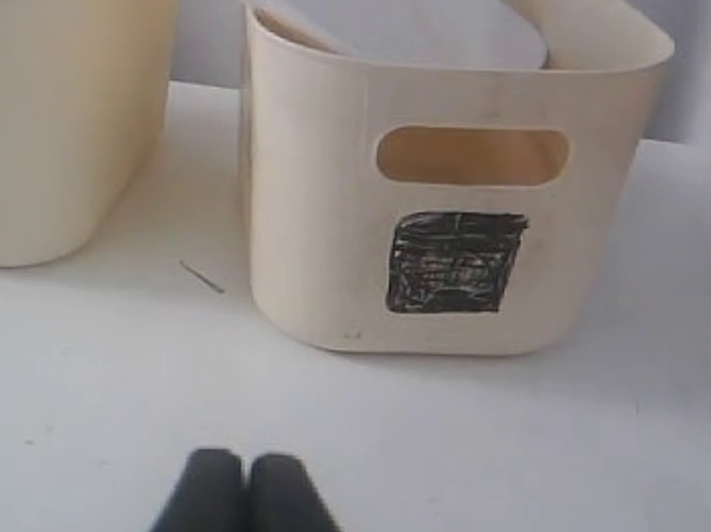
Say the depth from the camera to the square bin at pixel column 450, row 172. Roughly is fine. 0.42 m
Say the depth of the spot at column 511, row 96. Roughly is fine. 0.38 m
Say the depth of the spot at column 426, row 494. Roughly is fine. 0.40 m
